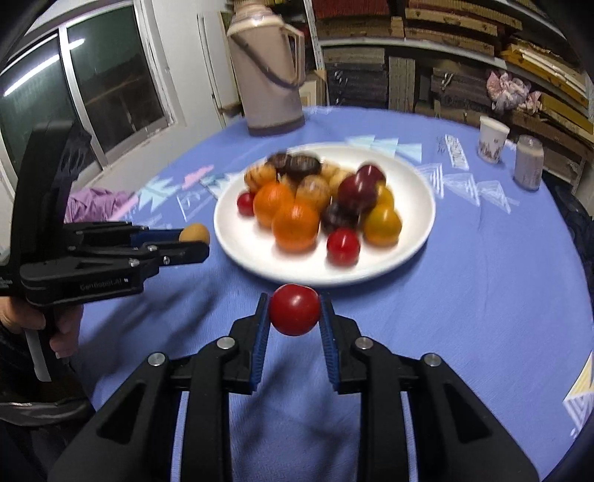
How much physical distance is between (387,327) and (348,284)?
5.5cm

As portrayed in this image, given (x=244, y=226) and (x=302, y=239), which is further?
(x=244, y=226)

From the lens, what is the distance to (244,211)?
10.90 inches

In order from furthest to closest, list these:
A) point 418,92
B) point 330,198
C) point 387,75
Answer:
point 418,92, point 387,75, point 330,198

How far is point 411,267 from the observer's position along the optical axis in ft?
0.665

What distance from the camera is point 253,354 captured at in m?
0.075

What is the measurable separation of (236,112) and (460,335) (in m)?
1.870

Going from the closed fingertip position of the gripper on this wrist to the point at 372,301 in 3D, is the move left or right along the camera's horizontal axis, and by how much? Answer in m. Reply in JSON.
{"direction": "right", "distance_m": 0.068}

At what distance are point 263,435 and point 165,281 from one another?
0.203 meters

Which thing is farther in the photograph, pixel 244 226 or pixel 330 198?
pixel 244 226

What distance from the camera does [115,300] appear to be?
0.232m

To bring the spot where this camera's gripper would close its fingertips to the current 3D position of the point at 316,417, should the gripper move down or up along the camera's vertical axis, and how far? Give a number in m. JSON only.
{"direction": "down", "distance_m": 0.087}

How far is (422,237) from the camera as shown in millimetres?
181

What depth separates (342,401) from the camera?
0.134m

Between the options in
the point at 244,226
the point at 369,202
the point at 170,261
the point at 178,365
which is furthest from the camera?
the point at 244,226

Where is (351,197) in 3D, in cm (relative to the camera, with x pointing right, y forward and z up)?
(5.4, 20.5, 4.4)

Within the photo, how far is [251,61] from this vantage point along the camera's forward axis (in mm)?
392

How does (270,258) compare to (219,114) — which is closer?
(270,258)

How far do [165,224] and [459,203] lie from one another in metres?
0.449

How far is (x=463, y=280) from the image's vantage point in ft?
0.585

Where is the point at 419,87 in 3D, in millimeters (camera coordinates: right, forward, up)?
(885, 1140, 1106)

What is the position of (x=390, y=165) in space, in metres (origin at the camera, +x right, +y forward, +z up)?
(0.137, 0.290, 0.111)

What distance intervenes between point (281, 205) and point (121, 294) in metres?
0.167

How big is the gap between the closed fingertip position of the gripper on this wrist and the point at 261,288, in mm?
95

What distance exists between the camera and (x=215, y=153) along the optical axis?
0.512m

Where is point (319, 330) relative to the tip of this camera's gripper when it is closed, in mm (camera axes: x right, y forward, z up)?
(20, 49, -35)

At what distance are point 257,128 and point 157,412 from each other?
602 mm
